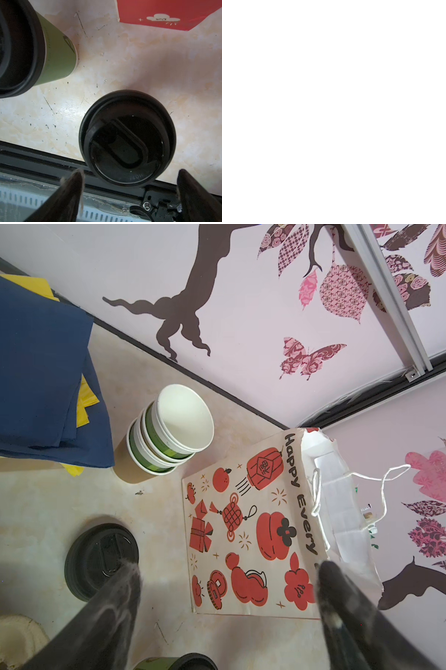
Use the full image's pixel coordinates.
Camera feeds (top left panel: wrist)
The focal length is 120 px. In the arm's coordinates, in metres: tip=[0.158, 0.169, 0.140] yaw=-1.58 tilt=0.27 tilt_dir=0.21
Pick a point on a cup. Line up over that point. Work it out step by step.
Cup: pixel (127, 138)
Spot straight below the gripper: (128, 168)
Error right in the image ≈ 0.000 m
Error up in the image ≈ 0.026 m
Image right, in the arm's axes = (cos(yaw), sin(yaw)) = (cos(-1.58), sin(-1.58)) = (-0.009, -1.000)
Image up, in the arm's axes = (-sin(yaw), cos(yaw)) = (1.000, -0.009)
Move = error right · image right + error up · image up = 0.000 · (-0.009, -1.000) + 0.026 · (1.000, -0.009) = (0.026, 0.000) m
New position = tip + move = (0.158, 0.169) + (0.026, 0.000) = (0.184, 0.169) m
Distance to move = √(0.026² + 0.000²) = 0.026 m
Lined up before moving (within 0.02 m)? 0.026 ≥ 0.02, so no
